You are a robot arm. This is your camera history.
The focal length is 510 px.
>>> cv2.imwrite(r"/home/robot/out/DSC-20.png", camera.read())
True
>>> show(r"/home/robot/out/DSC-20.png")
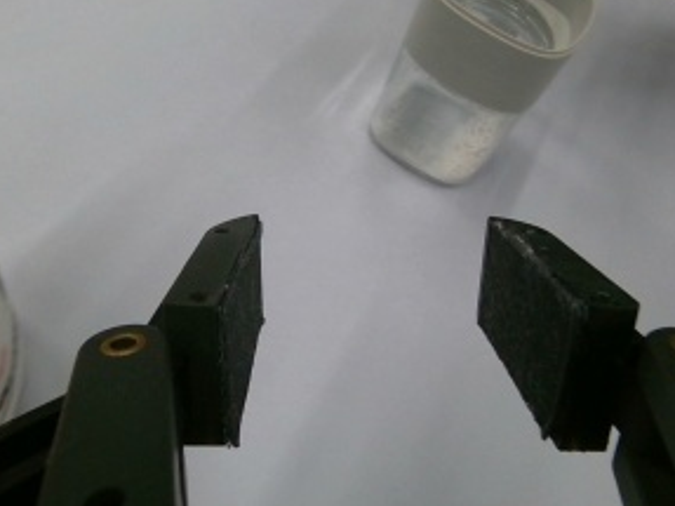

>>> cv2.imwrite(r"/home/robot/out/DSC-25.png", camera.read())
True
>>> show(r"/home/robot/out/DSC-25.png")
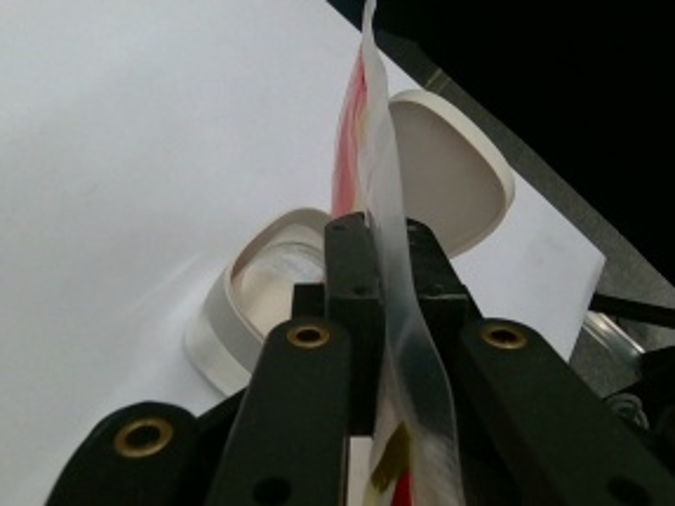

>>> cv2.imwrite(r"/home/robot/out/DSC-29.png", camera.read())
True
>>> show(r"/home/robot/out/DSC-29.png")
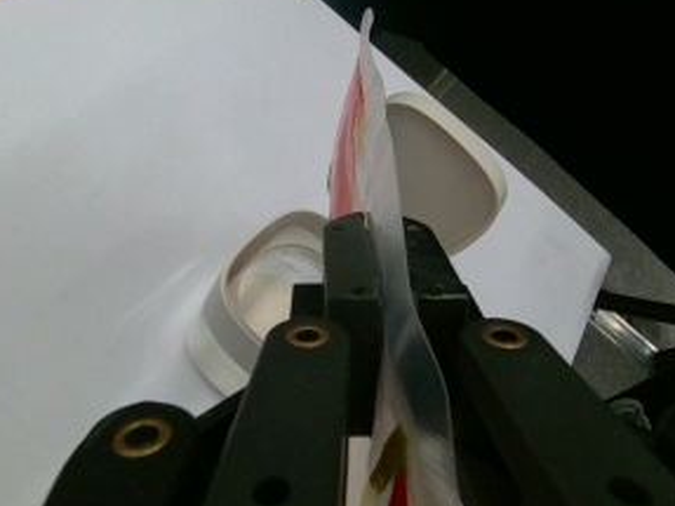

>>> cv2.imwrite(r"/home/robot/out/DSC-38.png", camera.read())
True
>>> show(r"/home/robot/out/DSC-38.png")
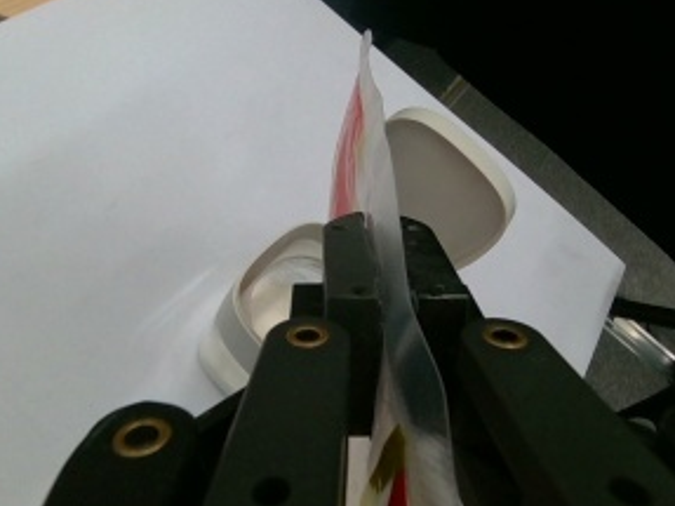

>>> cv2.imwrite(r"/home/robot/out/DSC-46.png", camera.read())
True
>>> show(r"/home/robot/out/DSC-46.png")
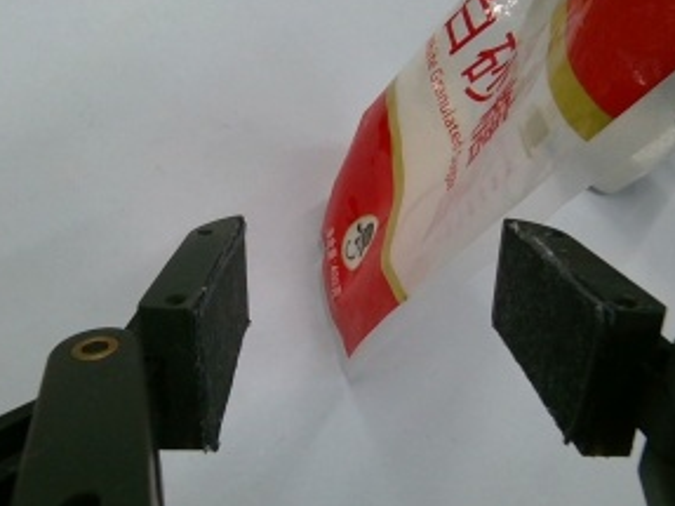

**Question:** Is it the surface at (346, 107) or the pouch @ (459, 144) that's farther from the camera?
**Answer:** the surface at (346, 107)

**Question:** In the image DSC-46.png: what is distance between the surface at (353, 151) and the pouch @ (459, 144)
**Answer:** 2.3 in

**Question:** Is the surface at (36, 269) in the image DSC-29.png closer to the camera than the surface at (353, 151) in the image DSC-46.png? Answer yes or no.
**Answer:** no

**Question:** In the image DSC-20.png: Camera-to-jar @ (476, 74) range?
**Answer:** 9.1 in

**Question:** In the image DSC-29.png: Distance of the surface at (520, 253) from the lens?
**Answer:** 17.5 in

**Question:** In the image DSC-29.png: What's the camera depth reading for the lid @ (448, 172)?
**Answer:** 8.3 in

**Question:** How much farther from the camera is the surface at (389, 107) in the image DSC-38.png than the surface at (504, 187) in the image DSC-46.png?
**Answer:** 13.4 in

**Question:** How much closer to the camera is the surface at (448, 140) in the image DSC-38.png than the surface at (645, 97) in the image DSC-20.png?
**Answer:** 7.0 in

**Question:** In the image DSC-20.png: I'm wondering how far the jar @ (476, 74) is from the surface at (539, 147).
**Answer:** 5.0 in

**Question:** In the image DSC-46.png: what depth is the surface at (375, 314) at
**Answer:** 6.8 in

